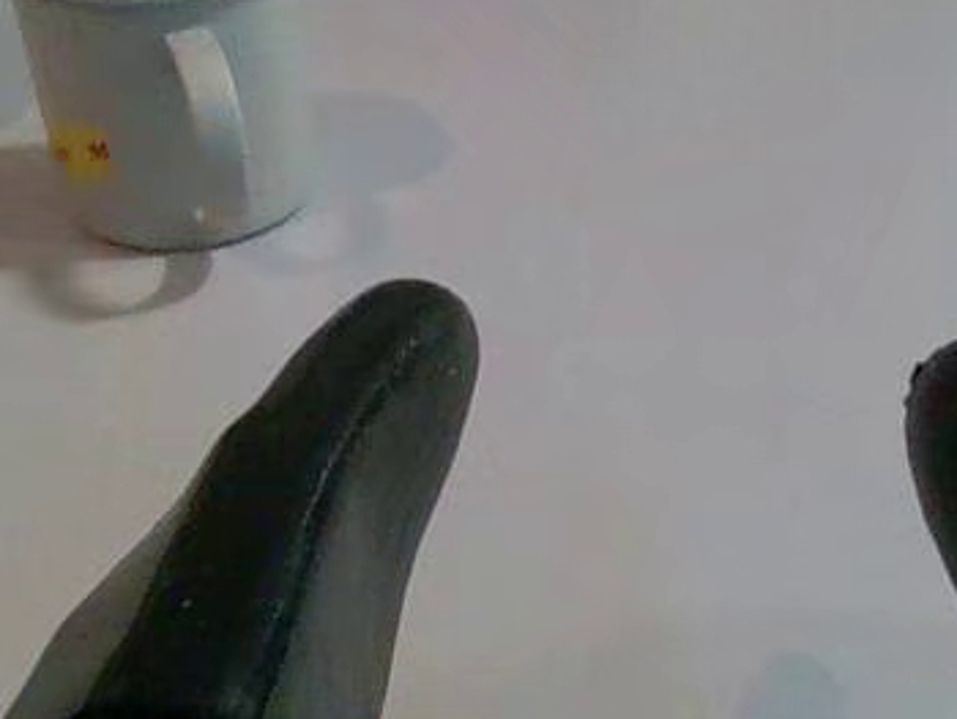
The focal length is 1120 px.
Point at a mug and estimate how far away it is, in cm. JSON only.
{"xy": [157, 20], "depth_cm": 28.5}
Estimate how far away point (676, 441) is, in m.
0.265
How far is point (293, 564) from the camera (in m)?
0.064
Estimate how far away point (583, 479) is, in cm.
25.2
